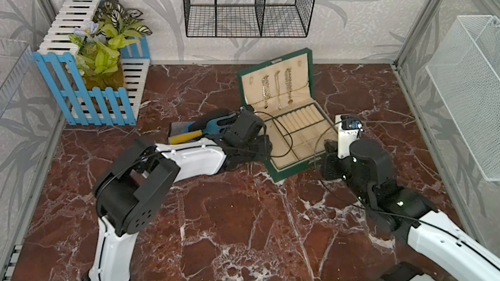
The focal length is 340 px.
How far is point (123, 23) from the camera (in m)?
0.99
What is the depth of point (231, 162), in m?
0.73
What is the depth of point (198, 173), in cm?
65.0
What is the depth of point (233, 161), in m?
0.73
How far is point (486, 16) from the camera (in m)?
0.81
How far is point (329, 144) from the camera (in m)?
0.77
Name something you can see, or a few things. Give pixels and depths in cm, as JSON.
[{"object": "blue white picket fence planter", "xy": [56, 60], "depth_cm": 86.7}, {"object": "artificial plant in amber vase", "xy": [100, 43], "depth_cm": 89.9}]
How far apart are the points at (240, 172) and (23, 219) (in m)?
0.60
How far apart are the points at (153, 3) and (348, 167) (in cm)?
75.7
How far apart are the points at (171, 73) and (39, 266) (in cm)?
67.2
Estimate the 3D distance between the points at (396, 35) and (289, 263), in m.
0.84
